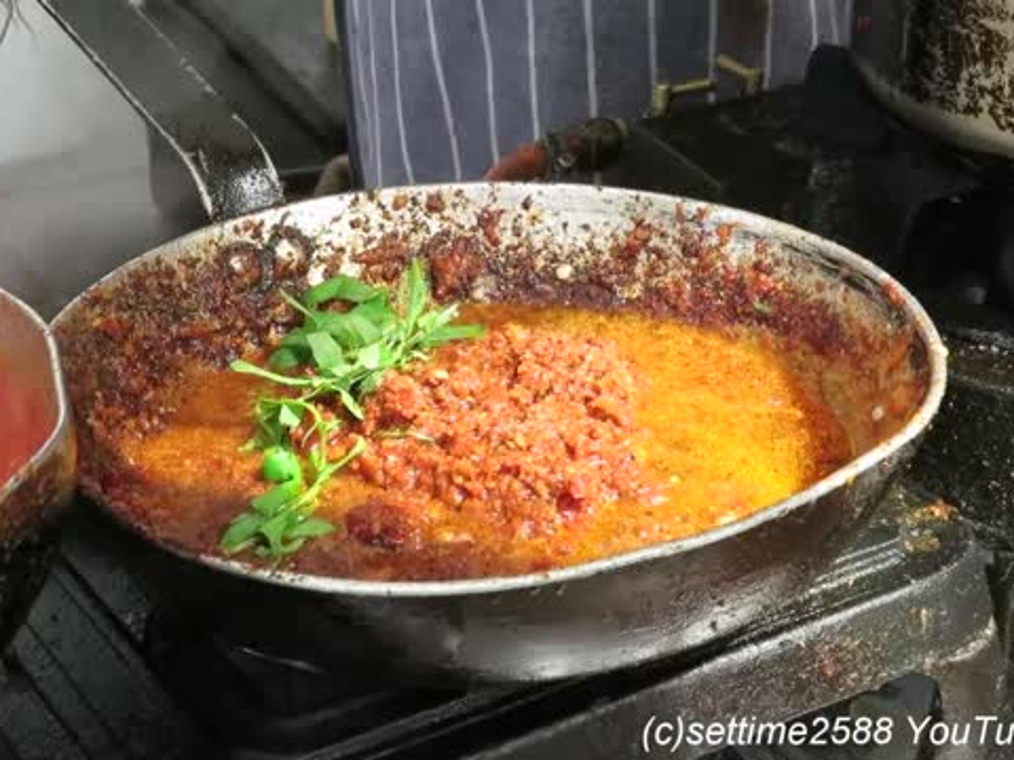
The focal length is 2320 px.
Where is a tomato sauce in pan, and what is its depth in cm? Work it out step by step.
Pixel: (516, 450)
Edges: (110, 495), (833, 419)
Apparent size = √((833 − 110)² + (495 − 419)²) = 727 px
Physical size ≈ 27.9 cm
Distance from the camera = focal length × physical size ÷ apparent size = 2320 × 27.9 ÷ 727 = 89.0 cm
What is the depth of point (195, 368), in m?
0.978
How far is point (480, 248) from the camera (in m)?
1.021
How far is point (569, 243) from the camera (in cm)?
101.9
